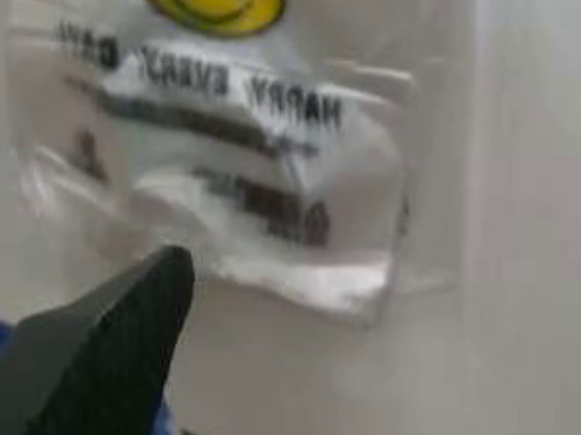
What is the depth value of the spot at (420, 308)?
Maybe 0.495 m.
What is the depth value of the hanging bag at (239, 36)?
Maybe 0.495 m.
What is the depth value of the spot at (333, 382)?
Maybe 0.543 m.
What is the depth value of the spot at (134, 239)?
Maybe 0.522 m.
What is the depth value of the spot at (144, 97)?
Maybe 0.499 m.
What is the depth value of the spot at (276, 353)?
Maybe 0.560 m.
